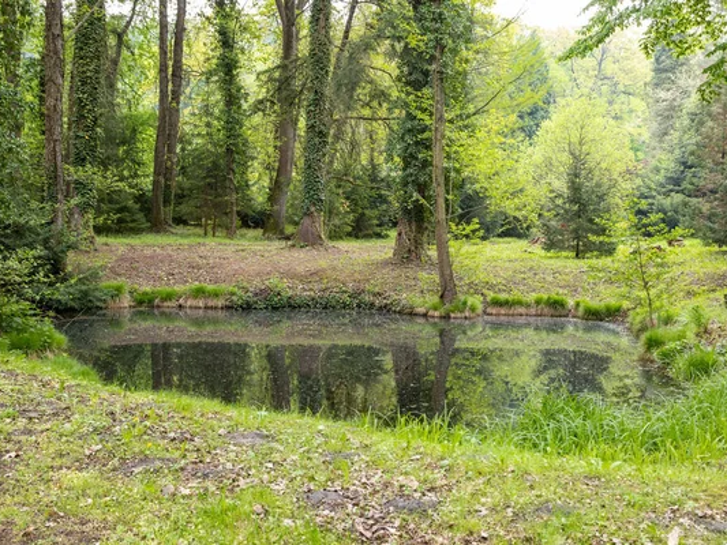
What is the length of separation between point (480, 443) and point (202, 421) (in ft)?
9.65

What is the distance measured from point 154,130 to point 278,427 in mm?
28773

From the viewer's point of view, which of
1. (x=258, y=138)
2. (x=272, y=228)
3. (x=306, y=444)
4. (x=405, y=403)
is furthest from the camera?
(x=258, y=138)

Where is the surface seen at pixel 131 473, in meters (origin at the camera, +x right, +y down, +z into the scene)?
(-1.78, 1.54, 4.42)

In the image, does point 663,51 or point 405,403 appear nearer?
point 405,403

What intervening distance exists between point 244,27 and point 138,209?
9143mm

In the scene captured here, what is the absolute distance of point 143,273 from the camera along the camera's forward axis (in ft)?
54.5

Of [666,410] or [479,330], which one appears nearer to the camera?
[666,410]

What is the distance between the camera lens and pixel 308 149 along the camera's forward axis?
19915 mm

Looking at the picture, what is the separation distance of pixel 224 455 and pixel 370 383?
16.0ft

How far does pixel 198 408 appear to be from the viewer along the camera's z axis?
22.0ft

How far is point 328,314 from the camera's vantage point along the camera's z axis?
52.0 feet

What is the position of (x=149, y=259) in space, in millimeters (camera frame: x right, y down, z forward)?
(-6553, -396, 17619)

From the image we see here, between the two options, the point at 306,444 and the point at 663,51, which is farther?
the point at 663,51

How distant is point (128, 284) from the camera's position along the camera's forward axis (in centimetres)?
1581

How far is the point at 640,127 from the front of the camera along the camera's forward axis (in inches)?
2055

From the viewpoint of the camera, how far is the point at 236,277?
55.3ft

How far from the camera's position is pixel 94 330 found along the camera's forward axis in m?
13.0

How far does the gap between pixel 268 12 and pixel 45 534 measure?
26998mm

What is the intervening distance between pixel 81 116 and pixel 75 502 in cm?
1662

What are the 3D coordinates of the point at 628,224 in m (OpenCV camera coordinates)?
(4.98, -0.91, 10.96)

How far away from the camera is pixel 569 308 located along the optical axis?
52.1 ft

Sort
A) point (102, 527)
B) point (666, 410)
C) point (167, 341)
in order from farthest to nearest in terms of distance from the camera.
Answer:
point (167, 341) > point (666, 410) > point (102, 527)
